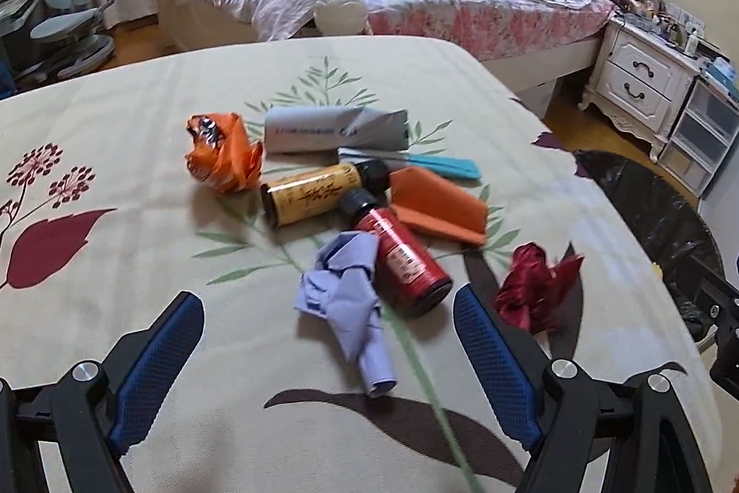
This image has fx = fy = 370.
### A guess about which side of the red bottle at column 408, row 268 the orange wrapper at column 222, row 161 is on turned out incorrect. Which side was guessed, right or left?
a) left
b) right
b

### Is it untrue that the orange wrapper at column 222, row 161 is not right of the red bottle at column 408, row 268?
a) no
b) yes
a

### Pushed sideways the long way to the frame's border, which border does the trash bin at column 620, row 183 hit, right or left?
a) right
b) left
b

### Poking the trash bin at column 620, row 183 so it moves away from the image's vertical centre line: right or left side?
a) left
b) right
a

